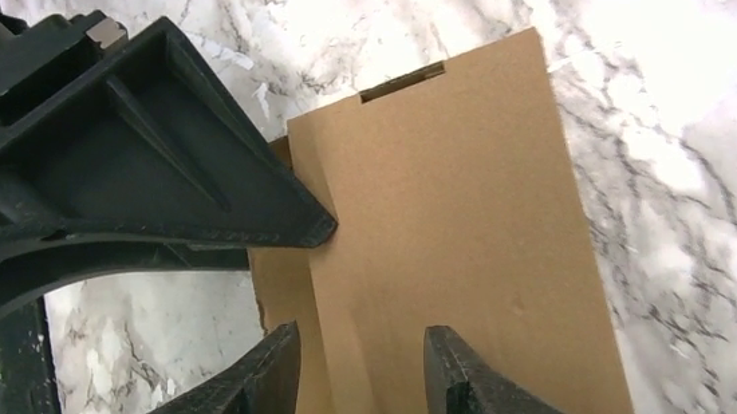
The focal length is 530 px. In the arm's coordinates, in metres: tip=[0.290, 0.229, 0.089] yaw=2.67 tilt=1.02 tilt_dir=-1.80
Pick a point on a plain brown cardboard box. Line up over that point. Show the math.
Plain brown cardboard box: pixel (444, 176)
Going straight down, the gripper lands at: (390, 331)
Offset right in the image ≈ 0.021 m
Offset up in the image ≈ 0.048 m
Image right, in the arm's axes = (cos(yaw), sin(yaw)) = (cos(2.67), sin(2.67)) = (-0.891, 0.454)
Image up, in the arm's axes = (-sin(yaw), cos(yaw)) = (-0.454, -0.891)
Move = offset right × image right + offset up × image up = 0.021 × (-0.891, 0.454) + 0.048 × (-0.454, -0.891) = (-0.041, -0.033) m
Target = tip + move = (0.290, 0.229) + (-0.041, -0.033) = (0.249, 0.196) m
Distance to move = √((-0.041)² + (-0.033)²) = 0.053 m
Lined up before the move (within 0.02 m)? 0.053 ≥ 0.02, so no
